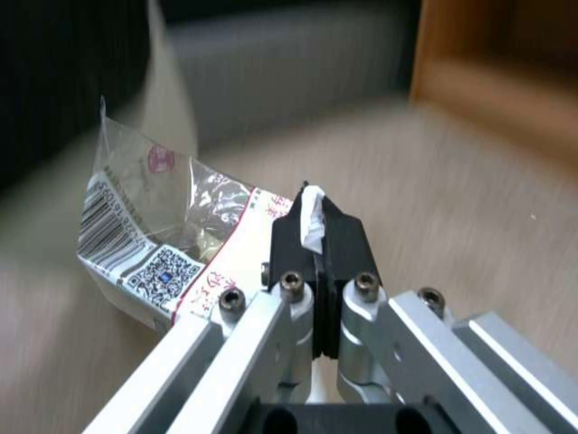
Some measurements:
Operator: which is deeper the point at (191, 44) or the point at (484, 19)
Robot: the point at (484, 19)
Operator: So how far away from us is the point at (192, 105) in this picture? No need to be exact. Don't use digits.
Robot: fifty-three centimetres
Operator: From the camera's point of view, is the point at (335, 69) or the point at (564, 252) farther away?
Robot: the point at (335, 69)
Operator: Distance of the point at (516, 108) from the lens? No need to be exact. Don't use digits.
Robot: fifty-six centimetres
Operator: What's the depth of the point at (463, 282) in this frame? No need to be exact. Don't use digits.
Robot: thirty-six centimetres
